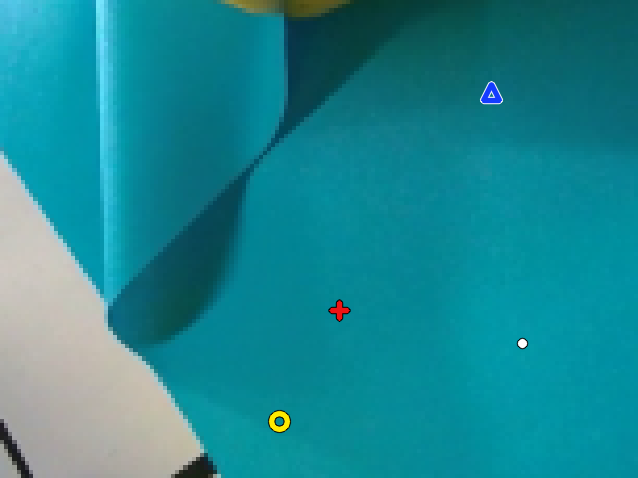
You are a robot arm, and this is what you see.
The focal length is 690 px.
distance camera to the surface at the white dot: 0.089 meters
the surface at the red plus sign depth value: 0.101 meters
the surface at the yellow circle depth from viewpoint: 0.110 meters
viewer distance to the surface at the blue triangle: 0.086 meters
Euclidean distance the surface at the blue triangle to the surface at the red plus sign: 0.037 meters
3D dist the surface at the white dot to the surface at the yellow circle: 0.041 meters
